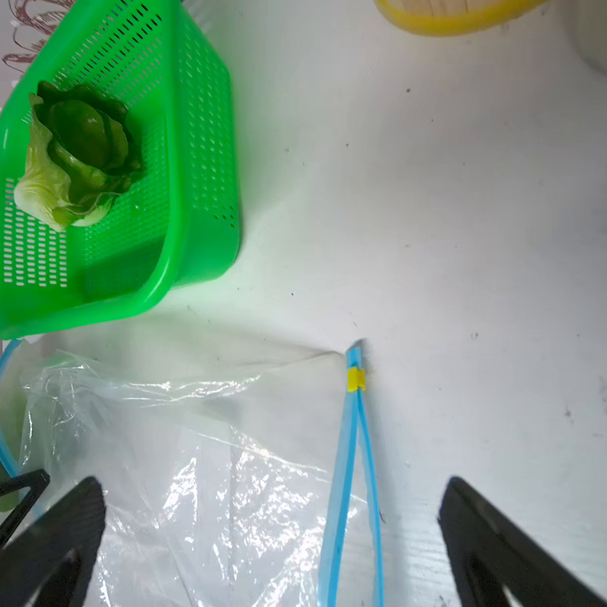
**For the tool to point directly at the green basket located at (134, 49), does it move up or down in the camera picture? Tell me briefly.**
Up, as the camera sees it.

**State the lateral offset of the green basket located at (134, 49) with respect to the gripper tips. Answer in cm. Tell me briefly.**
13.3 cm to the left.

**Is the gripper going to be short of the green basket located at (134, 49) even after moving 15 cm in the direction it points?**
Yes

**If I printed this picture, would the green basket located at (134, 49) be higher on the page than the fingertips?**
Yes.

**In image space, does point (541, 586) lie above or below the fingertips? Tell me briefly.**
Point (541, 586) appears below the fingertips in the picture.

